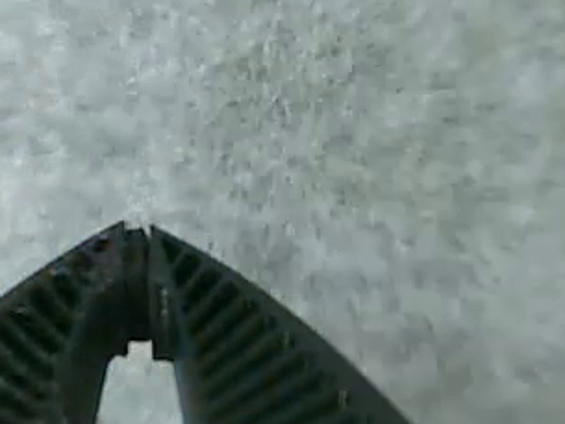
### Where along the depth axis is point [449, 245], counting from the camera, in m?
0.151 m

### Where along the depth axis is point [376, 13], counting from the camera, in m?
0.142 m

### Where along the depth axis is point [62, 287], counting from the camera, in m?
0.115 m

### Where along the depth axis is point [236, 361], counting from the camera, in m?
0.105 m

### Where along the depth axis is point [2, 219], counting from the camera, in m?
0.140 m

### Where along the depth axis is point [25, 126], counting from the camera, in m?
0.137 m

